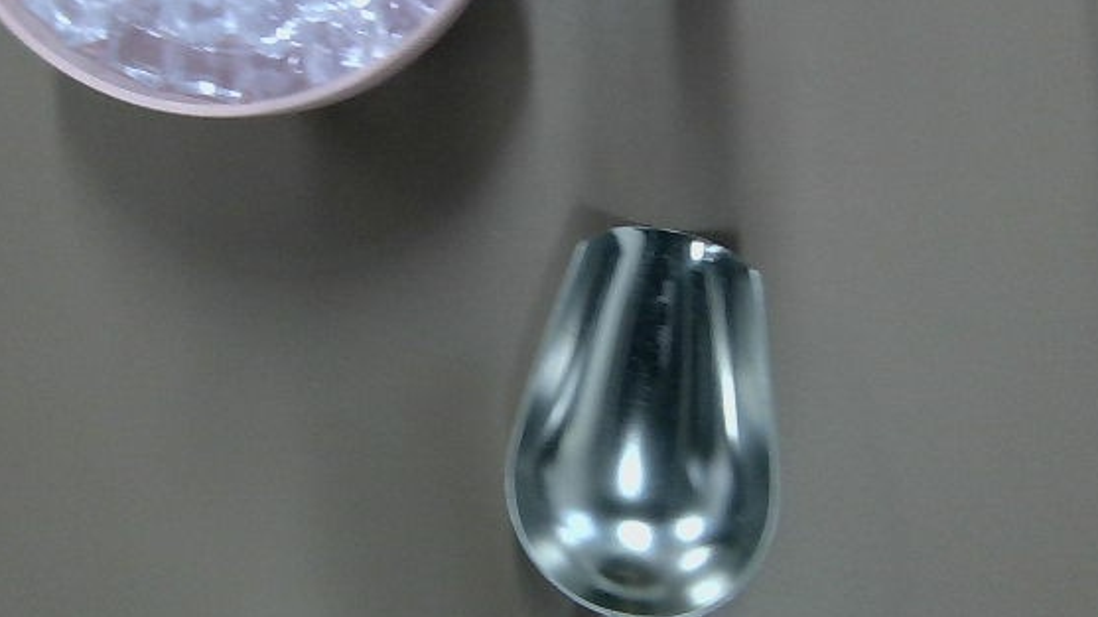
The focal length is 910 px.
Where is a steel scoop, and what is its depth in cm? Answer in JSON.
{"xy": [643, 426], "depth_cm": 32.9}
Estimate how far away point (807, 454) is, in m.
0.365
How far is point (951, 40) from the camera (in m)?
0.355
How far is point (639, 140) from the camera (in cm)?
36.4
